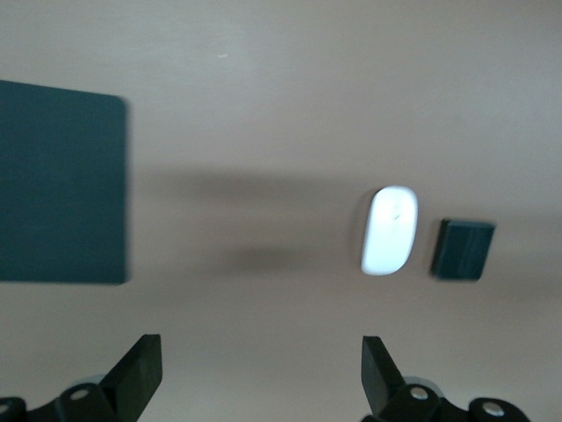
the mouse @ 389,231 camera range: 42.1cm
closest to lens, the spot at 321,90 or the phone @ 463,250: the spot at 321,90
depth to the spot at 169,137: 35.9cm
